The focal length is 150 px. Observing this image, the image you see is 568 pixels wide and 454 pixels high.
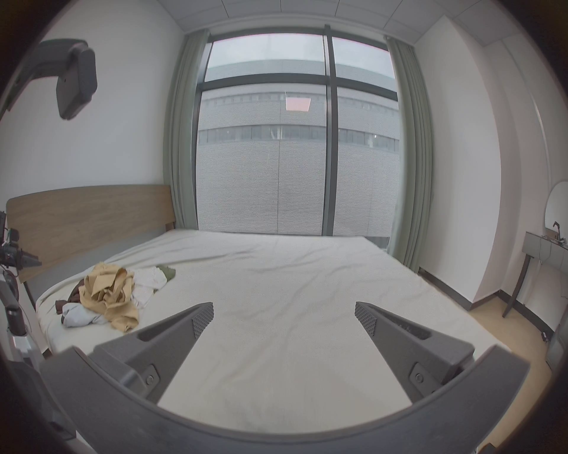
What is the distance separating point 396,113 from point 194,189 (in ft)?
7.622

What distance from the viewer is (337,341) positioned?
1.170 feet

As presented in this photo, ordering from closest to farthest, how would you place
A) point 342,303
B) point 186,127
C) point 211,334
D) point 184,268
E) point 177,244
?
point 211,334
point 342,303
point 184,268
point 177,244
point 186,127

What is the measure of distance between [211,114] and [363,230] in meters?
2.013

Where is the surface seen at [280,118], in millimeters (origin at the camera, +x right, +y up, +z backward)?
(-24, 1093, -1335)

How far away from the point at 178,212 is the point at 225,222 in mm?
510

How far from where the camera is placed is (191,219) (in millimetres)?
1432

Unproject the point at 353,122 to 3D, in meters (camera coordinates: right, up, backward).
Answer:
(0.680, 1.022, -1.234)

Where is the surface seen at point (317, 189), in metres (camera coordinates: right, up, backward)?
(0.339, 0.387, -1.488)

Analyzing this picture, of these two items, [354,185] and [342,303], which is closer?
[342,303]

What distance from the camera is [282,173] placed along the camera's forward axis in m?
1.459

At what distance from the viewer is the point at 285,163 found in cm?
143.8

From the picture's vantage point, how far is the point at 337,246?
3.698 ft

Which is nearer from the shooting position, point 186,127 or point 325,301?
point 325,301

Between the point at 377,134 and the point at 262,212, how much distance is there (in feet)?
4.677

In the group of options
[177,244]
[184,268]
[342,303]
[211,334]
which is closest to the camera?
[211,334]

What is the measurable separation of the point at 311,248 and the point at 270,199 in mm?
689

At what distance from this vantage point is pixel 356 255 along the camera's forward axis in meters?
0.966

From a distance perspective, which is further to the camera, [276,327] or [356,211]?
[356,211]

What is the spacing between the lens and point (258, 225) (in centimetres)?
156.2

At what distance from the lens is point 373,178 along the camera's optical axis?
1329 mm

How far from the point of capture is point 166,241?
1074 mm

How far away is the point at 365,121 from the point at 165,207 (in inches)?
85.36
